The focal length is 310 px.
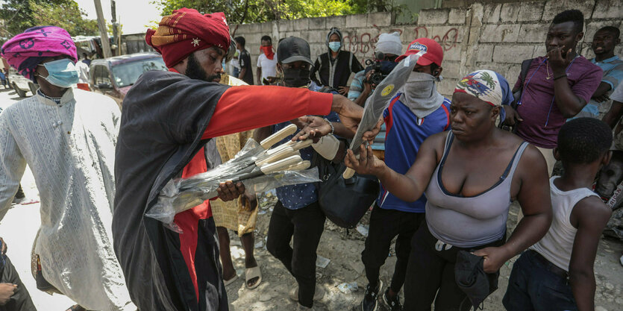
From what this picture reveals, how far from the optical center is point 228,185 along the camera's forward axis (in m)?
1.36

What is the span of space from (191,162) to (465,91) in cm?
144

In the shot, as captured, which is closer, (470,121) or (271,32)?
(470,121)

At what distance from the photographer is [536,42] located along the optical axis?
408cm

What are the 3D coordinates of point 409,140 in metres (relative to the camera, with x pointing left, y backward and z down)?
(-0.71, -2.22, -0.11)

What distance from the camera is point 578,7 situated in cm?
376

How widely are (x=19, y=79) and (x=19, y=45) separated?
48.3ft

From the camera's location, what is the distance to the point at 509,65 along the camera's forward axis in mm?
4344

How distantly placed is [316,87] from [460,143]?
3.81 ft

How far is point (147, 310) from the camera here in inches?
60.2

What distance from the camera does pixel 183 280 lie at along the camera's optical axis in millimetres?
1371

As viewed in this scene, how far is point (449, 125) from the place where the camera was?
218 cm

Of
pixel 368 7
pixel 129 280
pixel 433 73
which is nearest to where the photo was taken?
pixel 129 280

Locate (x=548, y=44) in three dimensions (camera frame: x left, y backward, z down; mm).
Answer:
(-2094, -2738, -984)

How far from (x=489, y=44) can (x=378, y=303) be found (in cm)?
396

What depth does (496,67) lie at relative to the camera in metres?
4.49

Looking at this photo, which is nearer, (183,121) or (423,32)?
(183,121)

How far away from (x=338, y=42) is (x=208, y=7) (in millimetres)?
9025

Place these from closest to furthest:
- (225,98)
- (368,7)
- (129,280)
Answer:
(225,98)
(129,280)
(368,7)

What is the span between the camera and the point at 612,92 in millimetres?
3262

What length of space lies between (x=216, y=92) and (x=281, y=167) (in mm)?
431

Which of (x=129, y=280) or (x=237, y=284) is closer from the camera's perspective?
(x=129, y=280)

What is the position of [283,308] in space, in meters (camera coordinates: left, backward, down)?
(0.25, -2.68, 1.32)
